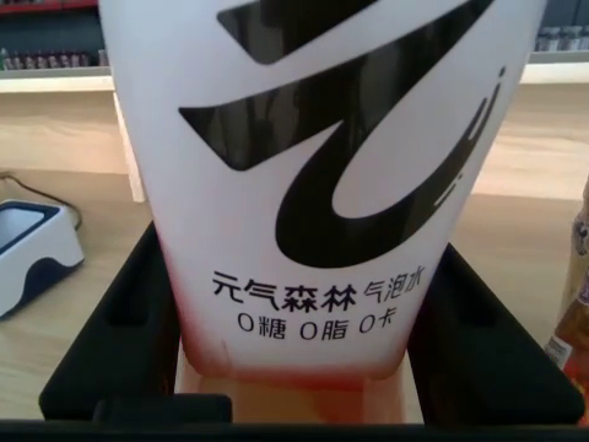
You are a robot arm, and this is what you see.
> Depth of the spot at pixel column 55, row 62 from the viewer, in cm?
The camera is 212 centimeters from the spot at pixel column 55, row 62.
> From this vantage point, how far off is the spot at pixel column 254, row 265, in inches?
The spot at pixel column 254, row 265 sits about 3 inches away.
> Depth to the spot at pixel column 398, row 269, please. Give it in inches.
About 3 inches from the camera.
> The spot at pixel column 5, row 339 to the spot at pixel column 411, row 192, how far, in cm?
The distance is about 38 centimeters.
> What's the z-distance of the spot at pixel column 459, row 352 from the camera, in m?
0.08 meters, roughly.
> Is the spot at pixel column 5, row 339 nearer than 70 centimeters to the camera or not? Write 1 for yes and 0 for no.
1
